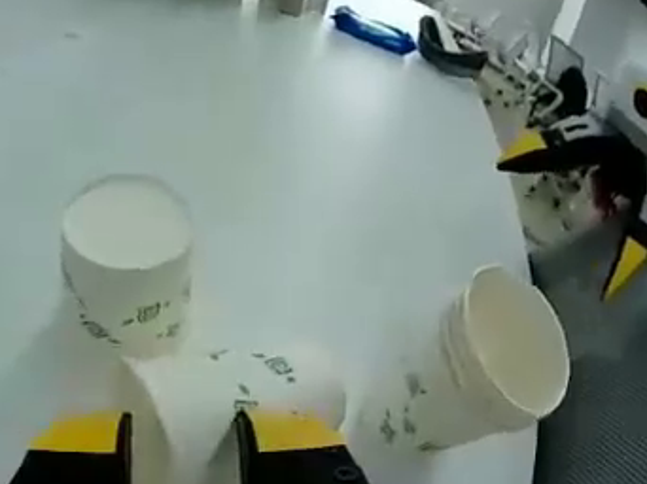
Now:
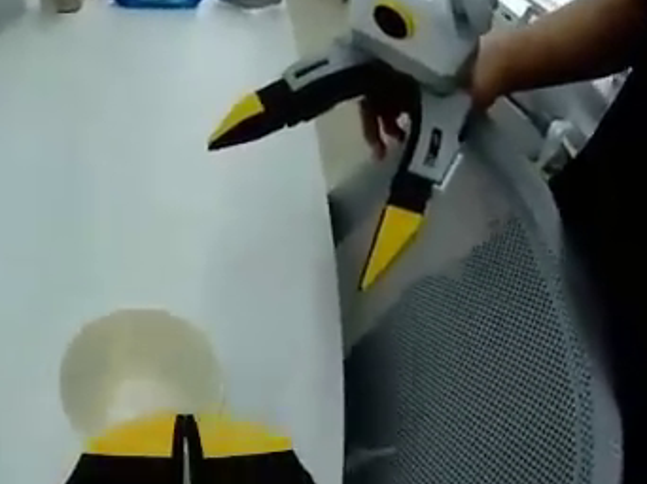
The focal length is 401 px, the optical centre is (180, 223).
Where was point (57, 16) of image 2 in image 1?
[278, 15]
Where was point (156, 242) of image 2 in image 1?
[408, 241]
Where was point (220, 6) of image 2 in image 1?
[423, 63]
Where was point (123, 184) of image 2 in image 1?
[374, 178]
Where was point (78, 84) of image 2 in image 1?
[315, 77]
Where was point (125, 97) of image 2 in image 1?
[362, 106]
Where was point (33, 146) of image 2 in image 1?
[280, 112]
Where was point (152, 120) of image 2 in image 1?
[389, 134]
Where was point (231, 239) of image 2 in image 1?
[466, 261]
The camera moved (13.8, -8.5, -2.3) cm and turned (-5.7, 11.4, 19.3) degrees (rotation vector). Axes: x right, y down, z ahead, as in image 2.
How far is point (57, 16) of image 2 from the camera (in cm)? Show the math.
Same point in image 1: (278, 15)
Lens distortion: too large to triangulate
Depth ~ 66.1 cm
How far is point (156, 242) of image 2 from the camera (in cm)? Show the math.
Same point in image 1: (408, 241)
Lens distortion: too large to triangulate
Depth ~ 34.3 cm
